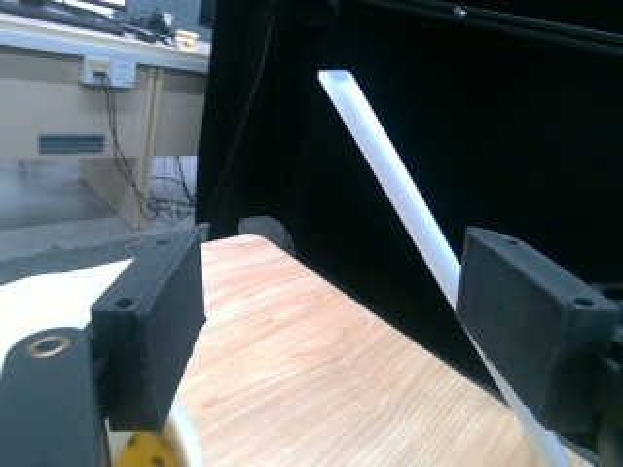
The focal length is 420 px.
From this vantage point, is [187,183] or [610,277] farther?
[187,183]

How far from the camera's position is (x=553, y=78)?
986mm

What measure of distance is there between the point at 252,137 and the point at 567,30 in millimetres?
966

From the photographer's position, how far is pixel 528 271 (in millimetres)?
80

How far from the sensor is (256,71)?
1.398m

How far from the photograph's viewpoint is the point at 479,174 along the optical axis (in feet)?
3.716

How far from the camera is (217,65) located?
135.7cm

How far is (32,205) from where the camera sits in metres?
1.669

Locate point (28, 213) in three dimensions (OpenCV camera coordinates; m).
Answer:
(-1.130, -0.082, 1.616)

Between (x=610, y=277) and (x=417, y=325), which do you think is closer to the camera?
(x=610, y=277)

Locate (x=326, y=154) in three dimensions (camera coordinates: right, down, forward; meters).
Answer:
(0.049, -0.277, 1.492)

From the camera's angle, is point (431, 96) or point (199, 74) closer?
point (431, 96)

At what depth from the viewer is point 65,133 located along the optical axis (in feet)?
4.508

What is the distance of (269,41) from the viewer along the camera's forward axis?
1.380m

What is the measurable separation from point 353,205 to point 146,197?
34.33 inches

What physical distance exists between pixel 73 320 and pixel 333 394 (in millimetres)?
276

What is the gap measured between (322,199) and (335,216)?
0.287 ft
